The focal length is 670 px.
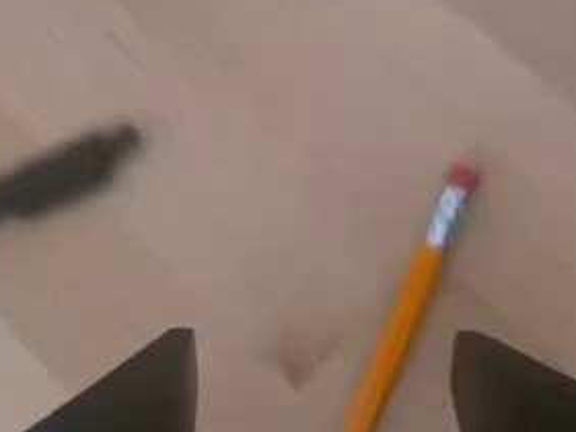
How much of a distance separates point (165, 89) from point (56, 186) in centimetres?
3.8

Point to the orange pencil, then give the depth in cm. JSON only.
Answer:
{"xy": [377, 373], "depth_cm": 15.6}

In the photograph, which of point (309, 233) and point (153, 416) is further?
point (309, 233)

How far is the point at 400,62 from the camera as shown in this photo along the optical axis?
155mm

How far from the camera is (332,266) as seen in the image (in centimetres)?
16.0

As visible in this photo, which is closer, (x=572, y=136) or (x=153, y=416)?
(x=153, y=416)

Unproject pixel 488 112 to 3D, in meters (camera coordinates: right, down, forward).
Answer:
(0.044, -0.023, 0.151)

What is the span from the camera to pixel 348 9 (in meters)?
0.158

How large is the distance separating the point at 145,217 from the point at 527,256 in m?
0.093

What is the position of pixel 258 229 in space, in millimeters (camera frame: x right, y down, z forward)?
(-7, 3, 164)

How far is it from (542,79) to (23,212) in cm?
13.4

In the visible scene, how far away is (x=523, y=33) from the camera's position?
0.488ft

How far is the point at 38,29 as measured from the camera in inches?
7.04

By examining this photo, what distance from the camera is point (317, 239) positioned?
0.527 ft

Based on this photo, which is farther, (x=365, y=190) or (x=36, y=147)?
(x=36, y=147)

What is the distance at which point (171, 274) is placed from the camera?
17.0 centimetres

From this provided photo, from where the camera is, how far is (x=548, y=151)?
5.81 inches

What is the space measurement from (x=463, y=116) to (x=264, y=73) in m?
0.048
